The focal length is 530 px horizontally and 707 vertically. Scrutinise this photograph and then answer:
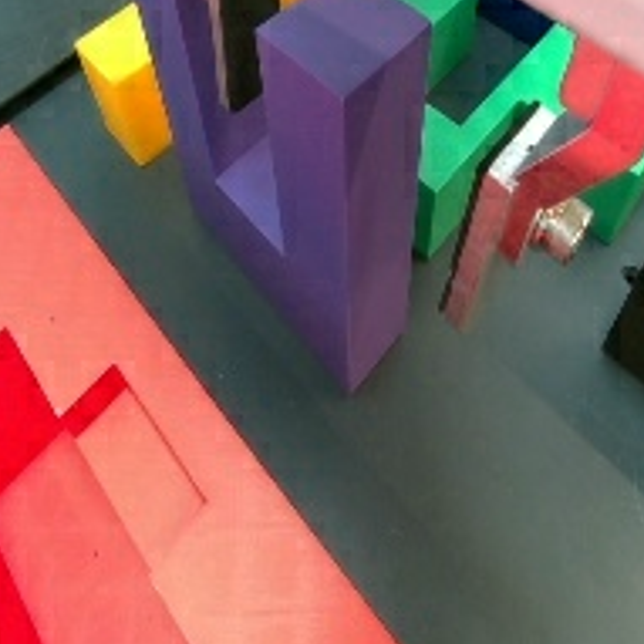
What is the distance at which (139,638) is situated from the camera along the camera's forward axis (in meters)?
0.15

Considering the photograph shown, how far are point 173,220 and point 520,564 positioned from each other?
17.1cm

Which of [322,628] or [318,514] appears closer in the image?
[322,628]

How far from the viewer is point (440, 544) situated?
6.68 inches

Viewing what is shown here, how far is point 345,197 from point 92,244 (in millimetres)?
78

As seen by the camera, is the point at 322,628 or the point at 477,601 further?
the point at 477,601

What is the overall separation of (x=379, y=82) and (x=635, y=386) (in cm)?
13.2

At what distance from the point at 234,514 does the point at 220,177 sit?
0.12 m

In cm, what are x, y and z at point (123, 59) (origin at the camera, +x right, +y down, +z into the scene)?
(-8.8, -8.7, 22.6)

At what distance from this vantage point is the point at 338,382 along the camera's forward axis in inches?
7.65

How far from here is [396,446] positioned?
0.604ft

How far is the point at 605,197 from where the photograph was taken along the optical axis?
0.674 ft

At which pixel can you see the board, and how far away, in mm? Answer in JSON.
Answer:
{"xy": [96, 541], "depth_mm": 167}

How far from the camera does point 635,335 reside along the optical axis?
0.18 meters

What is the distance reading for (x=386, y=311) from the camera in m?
0.19

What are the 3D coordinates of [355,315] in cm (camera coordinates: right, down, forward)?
(1.1, -0.2, 17.8)

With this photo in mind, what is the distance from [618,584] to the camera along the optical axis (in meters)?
0.16

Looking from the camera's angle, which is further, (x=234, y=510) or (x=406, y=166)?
(x=406, y=166)
